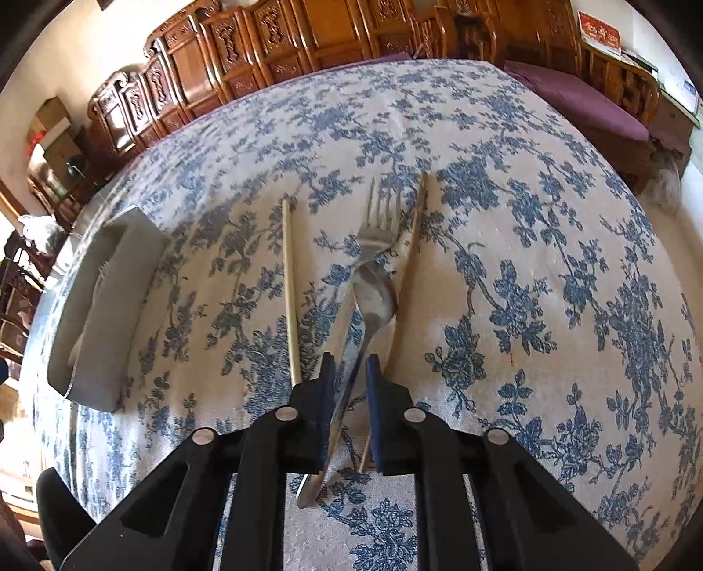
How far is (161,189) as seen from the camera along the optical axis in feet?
1.106

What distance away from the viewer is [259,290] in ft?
0.590

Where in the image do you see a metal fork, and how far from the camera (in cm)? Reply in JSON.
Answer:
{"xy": [380, 220], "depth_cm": 18.5}

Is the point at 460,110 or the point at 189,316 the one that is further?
the point at 460,110

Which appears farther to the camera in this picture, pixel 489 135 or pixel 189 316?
pixel 489 135

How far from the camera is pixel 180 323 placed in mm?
184

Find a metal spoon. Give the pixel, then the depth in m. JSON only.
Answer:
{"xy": [374, 294], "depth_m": 0.150}

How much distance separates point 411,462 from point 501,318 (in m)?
0.101

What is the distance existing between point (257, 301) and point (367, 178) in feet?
0.438

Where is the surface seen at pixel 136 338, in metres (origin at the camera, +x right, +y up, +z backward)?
(-0.198, -0.039, -0.191)

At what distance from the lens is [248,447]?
0.200ft

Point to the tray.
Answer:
[101, 303]

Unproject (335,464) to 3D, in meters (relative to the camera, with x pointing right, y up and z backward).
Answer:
(-0.007, -0.084, -0.117)

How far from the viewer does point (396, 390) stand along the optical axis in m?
0.090

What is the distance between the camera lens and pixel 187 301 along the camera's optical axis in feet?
0.635

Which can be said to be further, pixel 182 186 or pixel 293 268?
pixel 182 186

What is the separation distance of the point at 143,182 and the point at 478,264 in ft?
2.011

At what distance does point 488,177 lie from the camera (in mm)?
184

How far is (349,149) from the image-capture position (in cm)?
24.1

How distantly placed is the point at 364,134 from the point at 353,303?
0.202 metres
